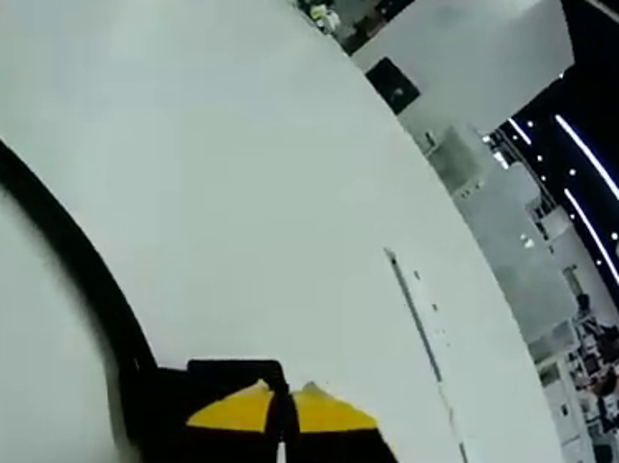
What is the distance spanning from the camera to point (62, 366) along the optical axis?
7.7cm

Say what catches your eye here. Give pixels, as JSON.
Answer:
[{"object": "cable", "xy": [58, 235]}]

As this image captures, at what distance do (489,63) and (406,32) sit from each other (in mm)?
829

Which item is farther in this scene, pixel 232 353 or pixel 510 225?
pixel 510 225

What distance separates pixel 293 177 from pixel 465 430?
24.9 centimetres

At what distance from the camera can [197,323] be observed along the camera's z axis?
0.12 meters

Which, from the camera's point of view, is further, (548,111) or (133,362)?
(548,111)

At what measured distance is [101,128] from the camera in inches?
5.43

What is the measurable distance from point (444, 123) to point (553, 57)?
152.3 cm

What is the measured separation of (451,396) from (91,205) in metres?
0.28

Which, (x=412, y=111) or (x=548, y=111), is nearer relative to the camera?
(x=412, y=111)

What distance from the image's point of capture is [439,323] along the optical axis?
301 mm

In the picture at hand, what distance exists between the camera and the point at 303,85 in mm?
437

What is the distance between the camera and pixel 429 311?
29.3cm

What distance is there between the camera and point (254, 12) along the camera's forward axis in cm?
53.7

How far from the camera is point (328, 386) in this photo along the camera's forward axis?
15.6 cm

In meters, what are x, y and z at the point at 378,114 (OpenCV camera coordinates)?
(0.163, -0.268, 0.766)

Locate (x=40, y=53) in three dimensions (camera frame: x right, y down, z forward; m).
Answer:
(-0.140, -0.095, 0.125)
